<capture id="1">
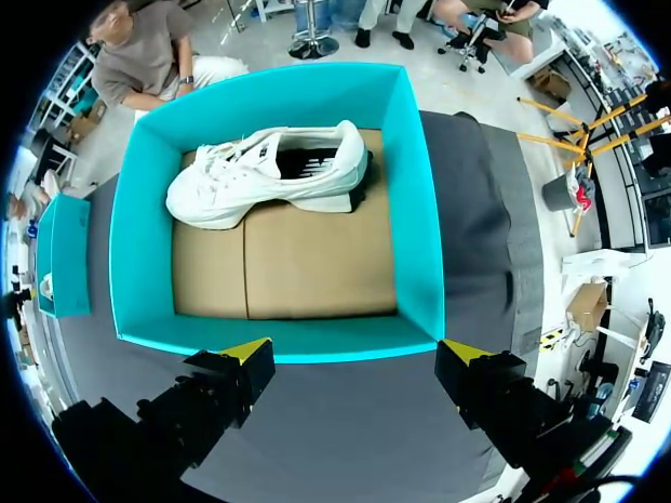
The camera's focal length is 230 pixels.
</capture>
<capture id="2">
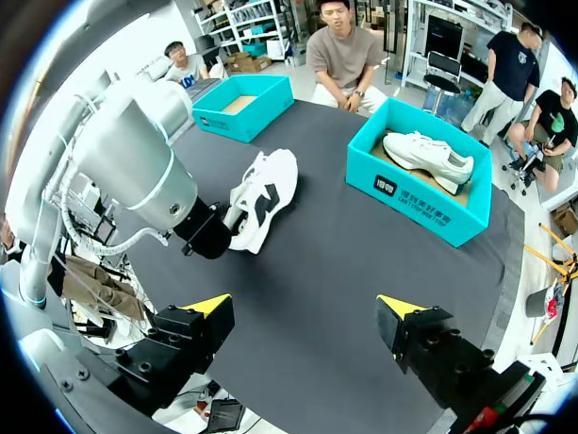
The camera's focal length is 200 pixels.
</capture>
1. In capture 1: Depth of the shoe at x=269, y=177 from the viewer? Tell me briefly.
Roughly 212 mm.
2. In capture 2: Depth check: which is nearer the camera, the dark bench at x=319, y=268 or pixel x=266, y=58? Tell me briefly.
Closer: the dark bench at x=319, y=268
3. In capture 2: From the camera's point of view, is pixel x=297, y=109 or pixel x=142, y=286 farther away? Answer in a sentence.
Pixel x=297, y=109 is further.
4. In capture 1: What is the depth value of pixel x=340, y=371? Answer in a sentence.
It's roughly 296 mm from the lens.
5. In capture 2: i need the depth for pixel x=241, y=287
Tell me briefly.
466 mm from the camera.
